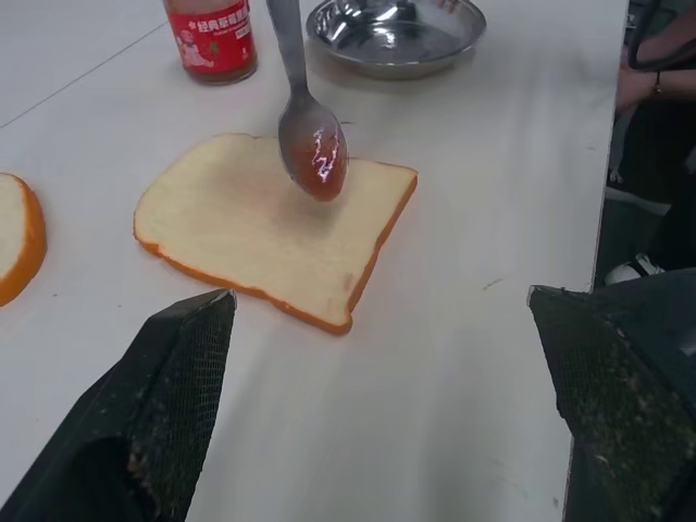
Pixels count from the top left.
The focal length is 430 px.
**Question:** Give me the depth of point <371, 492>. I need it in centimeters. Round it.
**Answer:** around 16 cm

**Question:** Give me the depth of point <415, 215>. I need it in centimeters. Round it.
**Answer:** around 24 cm

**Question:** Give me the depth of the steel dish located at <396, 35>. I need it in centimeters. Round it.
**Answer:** around 36 cm

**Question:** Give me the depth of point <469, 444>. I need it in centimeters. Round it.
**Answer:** around 17 cm

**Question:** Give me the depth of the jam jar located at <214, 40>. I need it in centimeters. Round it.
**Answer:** around 30 cm

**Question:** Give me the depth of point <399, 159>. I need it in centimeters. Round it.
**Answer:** around 28 cm

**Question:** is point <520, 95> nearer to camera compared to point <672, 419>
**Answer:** no

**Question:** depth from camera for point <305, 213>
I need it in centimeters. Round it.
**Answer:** around 24 cm

